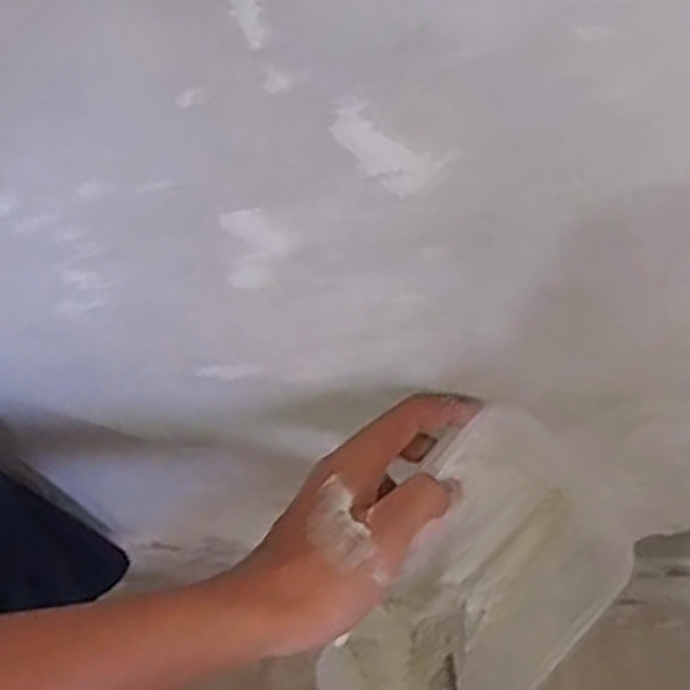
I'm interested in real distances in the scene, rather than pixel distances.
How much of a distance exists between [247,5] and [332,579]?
247 mm

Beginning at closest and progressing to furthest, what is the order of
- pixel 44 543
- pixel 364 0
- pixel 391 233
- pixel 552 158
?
pixel 364 0
pixel 552 158
pixel 391 233
pixel 44 543

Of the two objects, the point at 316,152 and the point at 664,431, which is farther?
the point at 664,431

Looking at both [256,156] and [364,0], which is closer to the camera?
[364,0]

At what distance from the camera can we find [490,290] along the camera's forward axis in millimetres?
372

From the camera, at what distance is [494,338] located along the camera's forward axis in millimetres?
413

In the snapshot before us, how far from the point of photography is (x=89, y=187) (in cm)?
30.6

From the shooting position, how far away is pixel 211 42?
24.7cm

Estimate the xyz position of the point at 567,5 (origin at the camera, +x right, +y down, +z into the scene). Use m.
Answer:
(0.058, -0.089, 0.232)

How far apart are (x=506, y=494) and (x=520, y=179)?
242 mm

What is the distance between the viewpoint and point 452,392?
1.507 ft

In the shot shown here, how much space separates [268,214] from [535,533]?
0.268 m

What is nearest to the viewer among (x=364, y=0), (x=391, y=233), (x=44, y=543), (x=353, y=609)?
(x=364, y=0)

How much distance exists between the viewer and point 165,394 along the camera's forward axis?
18.96 inches

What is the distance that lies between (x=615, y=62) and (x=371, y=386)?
24.8 centimetres

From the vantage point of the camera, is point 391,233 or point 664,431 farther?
point 664,431

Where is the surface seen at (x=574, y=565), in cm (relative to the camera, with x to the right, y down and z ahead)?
(12.2, 11.8, 46.2)

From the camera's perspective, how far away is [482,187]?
30.3cm

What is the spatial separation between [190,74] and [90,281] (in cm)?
13.7

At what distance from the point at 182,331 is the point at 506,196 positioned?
176 millimetres

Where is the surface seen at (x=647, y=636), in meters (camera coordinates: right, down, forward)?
(0.315, 0.303, 0.897)

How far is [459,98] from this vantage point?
0.868 ft

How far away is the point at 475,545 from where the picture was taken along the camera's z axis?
498 mm
